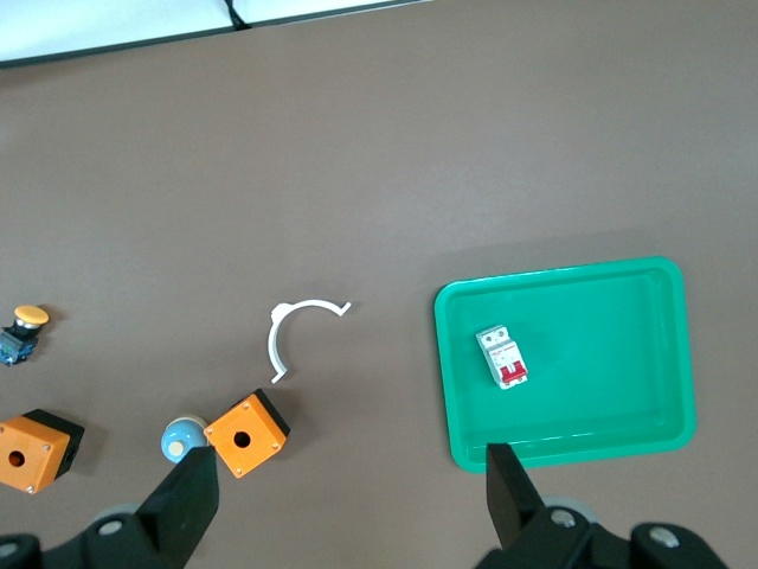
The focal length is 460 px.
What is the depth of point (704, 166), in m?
0.623
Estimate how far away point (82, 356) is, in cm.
65.5
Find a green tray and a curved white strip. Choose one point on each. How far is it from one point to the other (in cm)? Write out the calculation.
Green tray: at (598, 331), depth ≈ 63.6 cm
Curved white strip: at (282, 308), depth ≈ 63.8 cm
Difference in the image plane ≈ 44.2 cm
Depth difference = 63.8 − 63.6 = 0.2 cm
Distance = √(difference in the image plane² + depth difference²) = √(44.2² + 0.2²) = 44.2 cm
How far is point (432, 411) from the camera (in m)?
0.650
